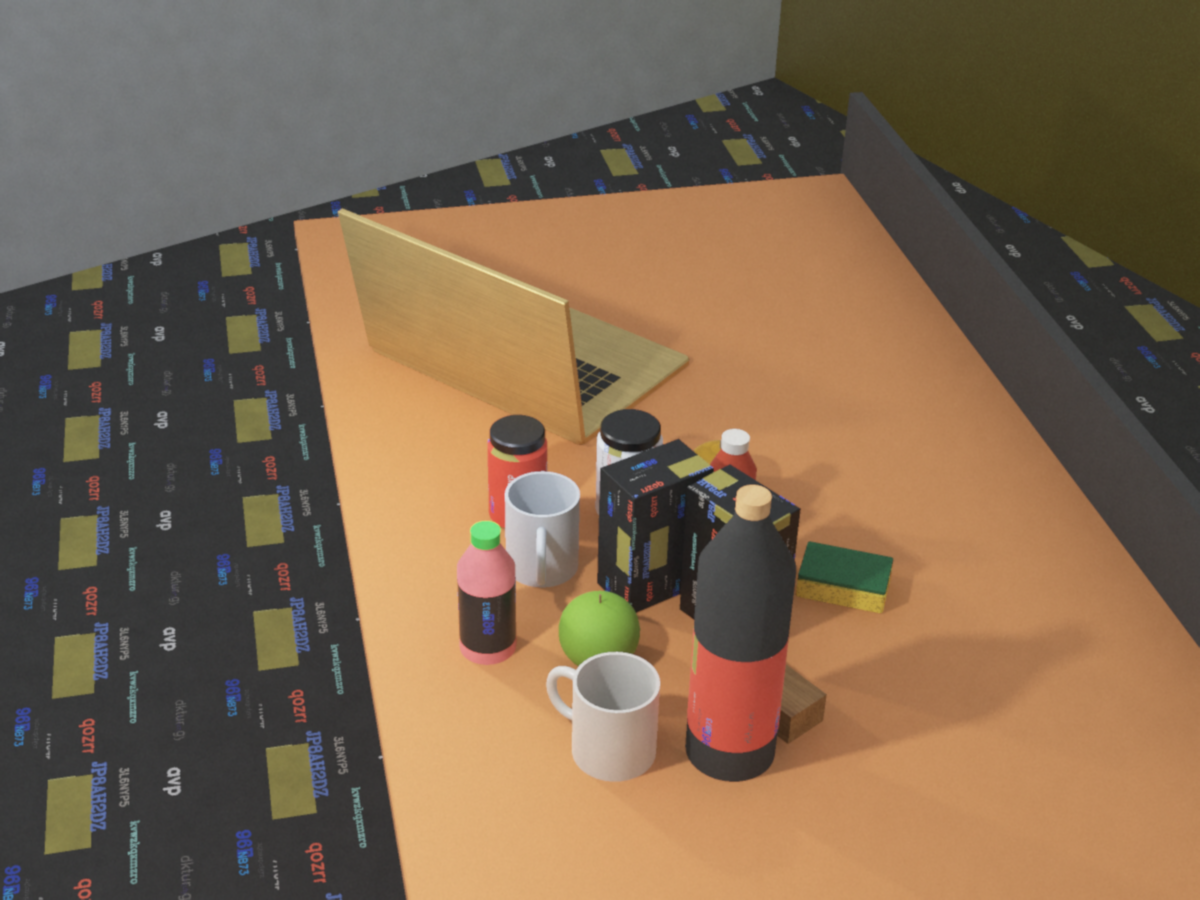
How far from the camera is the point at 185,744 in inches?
110.92

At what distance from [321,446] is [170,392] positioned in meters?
0.40

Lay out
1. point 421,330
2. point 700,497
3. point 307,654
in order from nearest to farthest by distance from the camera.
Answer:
point 700,497, point 421,330, point 307,654

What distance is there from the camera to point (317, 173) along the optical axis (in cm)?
432.5

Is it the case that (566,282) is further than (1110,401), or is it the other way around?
(566,282)

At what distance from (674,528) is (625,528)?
0.186ft

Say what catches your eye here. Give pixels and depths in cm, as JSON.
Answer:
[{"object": "mug", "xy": [611, 732], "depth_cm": 157.3}, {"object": "laptop", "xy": [497, 334], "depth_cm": 201.4}]

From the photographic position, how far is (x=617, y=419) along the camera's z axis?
188.8 cm

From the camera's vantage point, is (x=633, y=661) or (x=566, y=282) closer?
(x=633, y=661)

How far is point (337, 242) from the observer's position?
8.037 ft

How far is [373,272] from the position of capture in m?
2.10

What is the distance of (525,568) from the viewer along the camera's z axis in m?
1.83

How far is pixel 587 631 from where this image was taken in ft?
5.53

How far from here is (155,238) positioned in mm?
4148

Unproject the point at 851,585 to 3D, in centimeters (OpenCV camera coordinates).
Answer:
(26.9, 14.5, 180.3)

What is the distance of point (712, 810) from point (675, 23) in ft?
11.61

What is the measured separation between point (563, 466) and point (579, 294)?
0.40 meters

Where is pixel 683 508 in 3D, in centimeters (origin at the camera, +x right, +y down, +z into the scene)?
(8.7, 6.1, 176.2)
